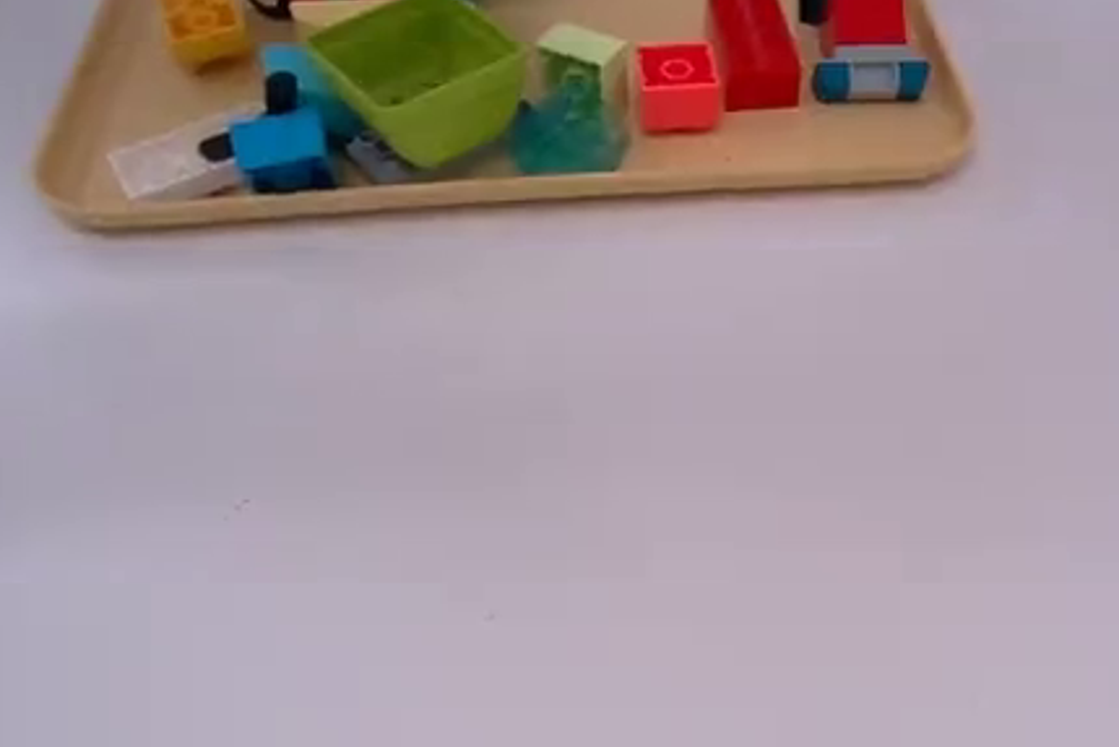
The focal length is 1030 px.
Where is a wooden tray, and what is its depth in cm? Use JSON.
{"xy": [644, 180], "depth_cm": 40.1}
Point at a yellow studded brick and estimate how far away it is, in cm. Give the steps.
Position in the image: (204, 14)
Opposite edges: (163, 23), (237, 7)
Apparent size = √((237 - 163)² + (23 - 7)²) = 76 px
True size ≈ 3.2 cm
Depth = focal length × true size / apparent size = 1030 × 3.2 / 76 = 43.4 cm
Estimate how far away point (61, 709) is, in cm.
28.3
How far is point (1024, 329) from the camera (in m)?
0.37
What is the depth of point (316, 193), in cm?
38.7
